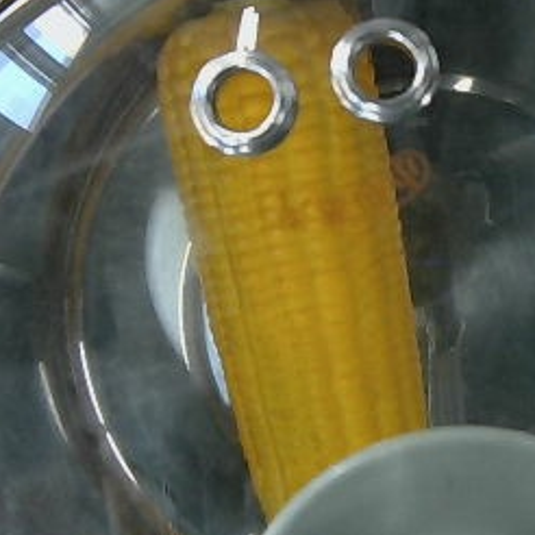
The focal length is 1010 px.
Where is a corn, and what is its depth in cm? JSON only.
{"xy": [296, 225], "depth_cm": 21.5}
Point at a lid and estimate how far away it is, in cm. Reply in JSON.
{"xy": [440, 101], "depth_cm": 24.8}
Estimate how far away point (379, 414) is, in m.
0.229
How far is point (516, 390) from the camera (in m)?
0.283
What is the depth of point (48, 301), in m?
0.231
